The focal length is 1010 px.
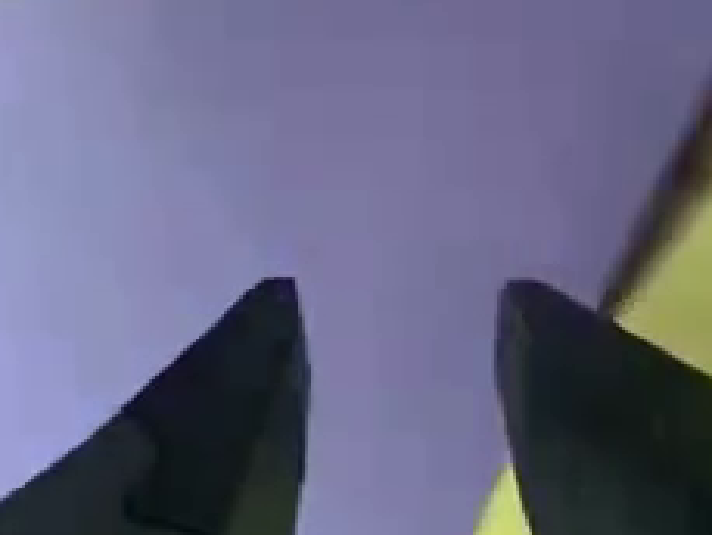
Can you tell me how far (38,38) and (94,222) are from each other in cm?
4.0

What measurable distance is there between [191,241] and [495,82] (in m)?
0.069

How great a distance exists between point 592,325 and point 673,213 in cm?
2.8

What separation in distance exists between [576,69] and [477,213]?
0.023m

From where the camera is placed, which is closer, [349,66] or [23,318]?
[349,66]

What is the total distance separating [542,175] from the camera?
12.6cm

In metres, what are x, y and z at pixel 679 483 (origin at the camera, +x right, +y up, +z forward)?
(0.021, -0.014, 0.069)

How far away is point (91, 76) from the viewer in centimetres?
19.1

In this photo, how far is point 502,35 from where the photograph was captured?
127 mm

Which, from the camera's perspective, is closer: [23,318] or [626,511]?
[626,511]

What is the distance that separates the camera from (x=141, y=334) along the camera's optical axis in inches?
7.50

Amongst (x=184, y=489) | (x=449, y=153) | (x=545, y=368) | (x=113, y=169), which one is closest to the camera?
(x=184, y=489)

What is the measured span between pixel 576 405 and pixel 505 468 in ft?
0.174

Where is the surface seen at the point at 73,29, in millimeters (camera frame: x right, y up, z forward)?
(-55, 46, 193)

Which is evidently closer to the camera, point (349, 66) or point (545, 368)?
point (545, 368)

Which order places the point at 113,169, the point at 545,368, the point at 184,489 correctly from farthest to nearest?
the point at 113,169 > the point at 545,368 > the point at 184,489

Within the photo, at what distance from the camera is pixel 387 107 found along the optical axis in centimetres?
14.1

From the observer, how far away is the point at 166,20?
0.173 m

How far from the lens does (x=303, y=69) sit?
15.2 centimetres

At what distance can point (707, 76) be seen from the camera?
0.110 metres

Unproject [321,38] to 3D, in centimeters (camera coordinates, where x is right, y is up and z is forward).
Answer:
(-0.5, 3.4, 14.8)

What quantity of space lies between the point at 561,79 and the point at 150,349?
0.099m

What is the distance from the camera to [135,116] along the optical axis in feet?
0.598
